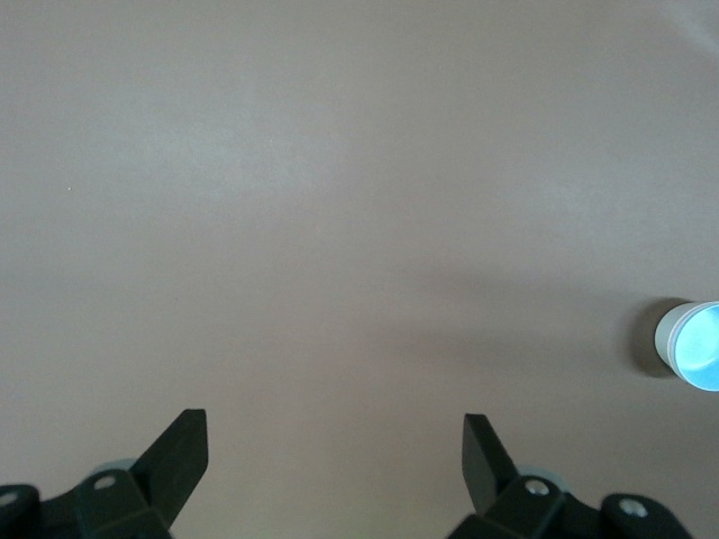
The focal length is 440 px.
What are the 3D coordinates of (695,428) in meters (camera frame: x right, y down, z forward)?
(0.495, 0.229, 0.642)

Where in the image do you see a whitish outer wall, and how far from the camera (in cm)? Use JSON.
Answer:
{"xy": [665, 331], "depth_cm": 59.0}

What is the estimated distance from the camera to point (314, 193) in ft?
1.97

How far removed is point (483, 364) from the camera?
629 millimetres

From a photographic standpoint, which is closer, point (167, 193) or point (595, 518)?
point (595, 518)

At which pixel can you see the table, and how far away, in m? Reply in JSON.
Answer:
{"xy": [334, 419], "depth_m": 0.640}

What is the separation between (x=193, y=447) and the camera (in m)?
0.14

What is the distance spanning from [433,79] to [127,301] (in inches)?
20.70

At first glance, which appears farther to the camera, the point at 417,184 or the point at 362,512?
the point at 362,512

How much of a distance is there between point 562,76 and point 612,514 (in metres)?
0.62

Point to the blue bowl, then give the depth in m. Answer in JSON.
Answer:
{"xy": [699, 346], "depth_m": 0.567}

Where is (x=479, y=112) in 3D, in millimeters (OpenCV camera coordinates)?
(157, -218, 585)

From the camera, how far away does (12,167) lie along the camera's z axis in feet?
1.95

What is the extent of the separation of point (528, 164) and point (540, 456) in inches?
16.83

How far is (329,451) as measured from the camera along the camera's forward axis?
2.120ft

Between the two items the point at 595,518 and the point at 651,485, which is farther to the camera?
the point at 651,485

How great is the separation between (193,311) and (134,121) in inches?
10.70

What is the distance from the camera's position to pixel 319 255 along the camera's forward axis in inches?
24.01

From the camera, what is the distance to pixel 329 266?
612 millimetres

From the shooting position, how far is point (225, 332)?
2.047ft
